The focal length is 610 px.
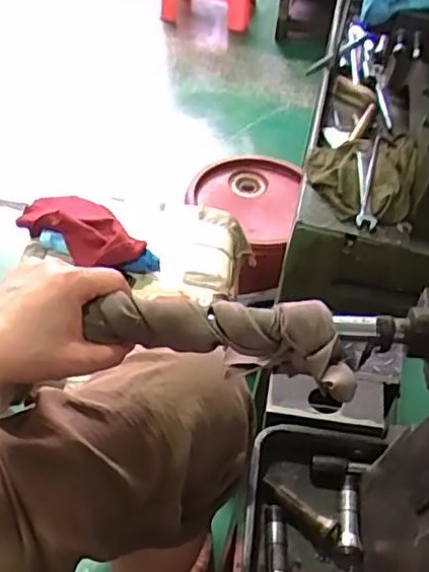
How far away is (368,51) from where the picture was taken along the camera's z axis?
1092 millimetres

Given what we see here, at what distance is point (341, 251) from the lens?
30.71 inches

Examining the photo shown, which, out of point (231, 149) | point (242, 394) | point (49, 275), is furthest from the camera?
point (231, 149)

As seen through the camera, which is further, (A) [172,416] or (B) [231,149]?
(B) [231,149]

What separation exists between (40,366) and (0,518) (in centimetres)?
10.9

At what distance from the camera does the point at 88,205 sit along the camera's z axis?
0.783m

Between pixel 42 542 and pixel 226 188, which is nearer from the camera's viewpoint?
pixel 42 542

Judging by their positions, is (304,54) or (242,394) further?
(304,54)

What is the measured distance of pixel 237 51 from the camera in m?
2.508

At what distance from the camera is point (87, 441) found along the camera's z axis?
1.390ft

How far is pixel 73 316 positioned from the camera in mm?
385

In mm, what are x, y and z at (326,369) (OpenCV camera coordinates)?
(69, 52, 374)

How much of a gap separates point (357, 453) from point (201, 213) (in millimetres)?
389

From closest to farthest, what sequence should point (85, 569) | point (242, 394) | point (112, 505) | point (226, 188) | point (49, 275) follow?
point (49, 275)
point (112, 505)
point (242, 394)
point (85, 569)
point (226, 188)

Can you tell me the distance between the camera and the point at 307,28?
2.228m

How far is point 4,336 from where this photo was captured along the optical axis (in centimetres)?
36.8

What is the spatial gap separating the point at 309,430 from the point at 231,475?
0.341 feet

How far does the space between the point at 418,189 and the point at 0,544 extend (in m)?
0.616

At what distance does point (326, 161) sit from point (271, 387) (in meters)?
0.346

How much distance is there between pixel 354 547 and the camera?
1.642 ft

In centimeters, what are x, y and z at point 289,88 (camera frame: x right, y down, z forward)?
(26.9, -70.4, 231.6)

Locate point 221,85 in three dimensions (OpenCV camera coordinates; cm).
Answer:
(2.5, -75.5, 244.3)

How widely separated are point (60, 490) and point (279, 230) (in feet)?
2.977
